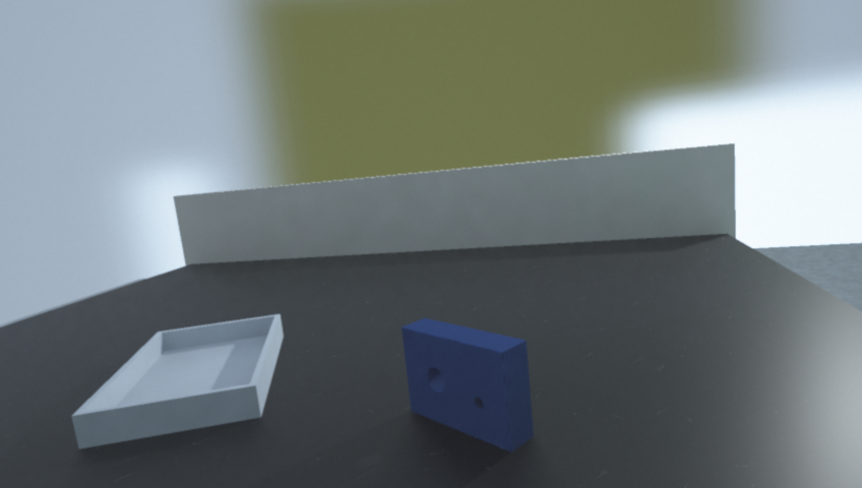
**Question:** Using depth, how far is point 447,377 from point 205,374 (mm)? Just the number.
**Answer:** 244

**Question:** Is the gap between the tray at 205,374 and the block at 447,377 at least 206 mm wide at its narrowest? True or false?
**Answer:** false

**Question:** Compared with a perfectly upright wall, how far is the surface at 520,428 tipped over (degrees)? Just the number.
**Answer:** 0

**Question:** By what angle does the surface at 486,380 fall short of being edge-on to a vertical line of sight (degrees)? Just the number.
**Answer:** 0

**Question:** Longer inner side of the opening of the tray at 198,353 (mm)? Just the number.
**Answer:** 177

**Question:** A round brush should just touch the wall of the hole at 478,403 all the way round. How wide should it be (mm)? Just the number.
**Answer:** 7

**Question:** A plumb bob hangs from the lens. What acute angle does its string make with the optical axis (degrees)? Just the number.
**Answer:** 81

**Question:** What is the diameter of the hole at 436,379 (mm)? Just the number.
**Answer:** 16

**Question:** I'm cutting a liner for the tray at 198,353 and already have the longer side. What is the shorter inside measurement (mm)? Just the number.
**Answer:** 110

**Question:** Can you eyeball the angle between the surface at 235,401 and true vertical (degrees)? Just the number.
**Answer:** 0

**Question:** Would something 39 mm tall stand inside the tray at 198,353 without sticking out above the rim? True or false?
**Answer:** false

